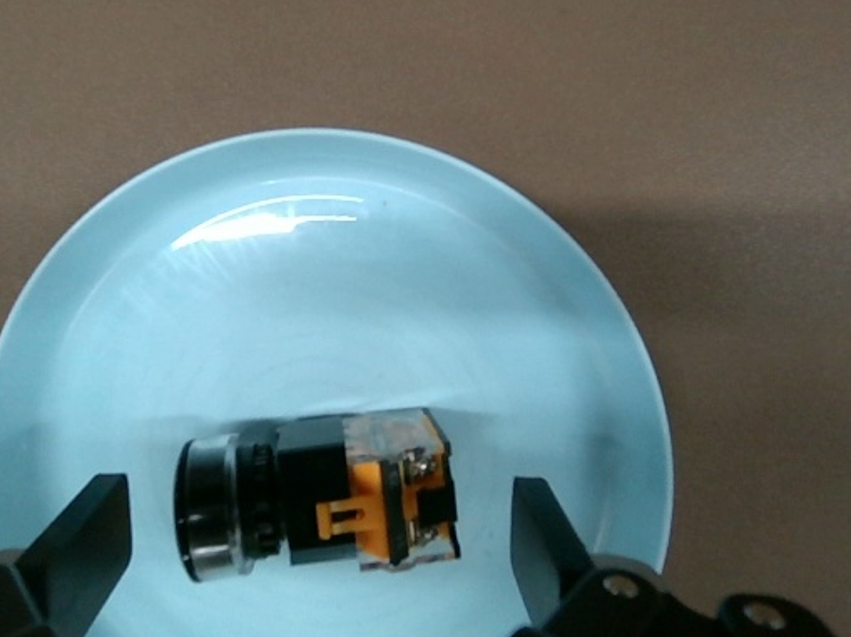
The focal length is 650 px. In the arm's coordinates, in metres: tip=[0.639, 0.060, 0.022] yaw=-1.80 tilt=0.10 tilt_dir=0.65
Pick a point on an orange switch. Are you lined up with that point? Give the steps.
Orange switch: pixel (325, 510)
Where the gripper would land: (320, 513)
Offset right in the image ≈ 0.003 m
Offset up in the image ≈ 0.006 m
Image right, in the arm's axes = (cos(yaw), sin(yaw)) = (cos(-1.80), sin(-1.80)) = (-0.227, -0.974)
Image up, in the arm's axes = (-sin(yaw), cos(yaw)) = (0.974, -0.227)
Move = offset right × image right + offset up × image up = 0.003 × (-0.227, -0.974) + 0.006 × (0.974, -0.227) = (0.005, -0.004) m
New position = tip + move = (0.639, 0.060) + (0.005, -0.004) = (0.644, 0.056) m
Distance to move = √(0.005² + (-0.004)²) = 0.006 m
Lined up (within 0.02 m)? 0.006 < 0.02, so yes
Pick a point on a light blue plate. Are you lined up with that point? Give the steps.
Light blue plate: pixel (323, 276)
Where the gripper would land: (320, 513)
Offset right in the image ≈ -0.001 m
Offset up in the image ≈ 0.059 m
Image right, in the arm's axes = (cos(yaw), sin(yaw)) = (cos(-1.80), sin(-1.80)) = (-0.227, -0.974)
Image up, in the arm's axes = (-sin(yaw), cos(yaw)) = (0.974, -0.227)
Move = offset right × image right + offset up × image up = -0.001 × (-0.227, -0.974) + 0.059 × (0.974, -0.227) = (0.058, -0.012) m
New position = tip + move = (0.639, 0.060) + (0.058, -0.012) = (0.697, 0.048) m
Distance to move = √(0.058² + (-0.012)²) = 0.059 m
Lined up (within 0.02 m)? 0.059 ≥ 0.02, so no
